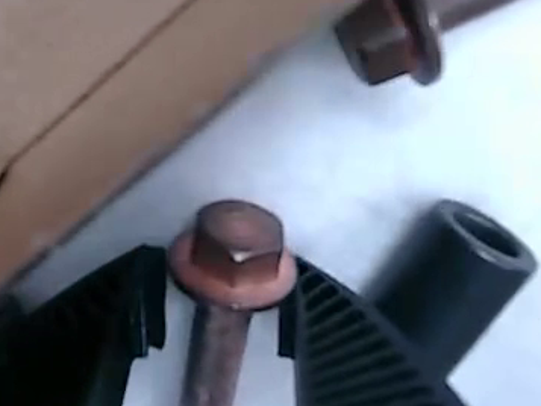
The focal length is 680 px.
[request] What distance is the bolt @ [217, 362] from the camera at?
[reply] 5.1 inches.
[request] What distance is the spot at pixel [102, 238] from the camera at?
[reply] 5.4 inches.
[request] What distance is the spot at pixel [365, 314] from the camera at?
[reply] 4.5 inches.
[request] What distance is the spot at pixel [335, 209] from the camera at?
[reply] 5.3 inches.
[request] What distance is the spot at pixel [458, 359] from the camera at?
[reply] 5.3 inches.
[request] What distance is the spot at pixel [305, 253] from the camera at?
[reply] 5.4 inches.
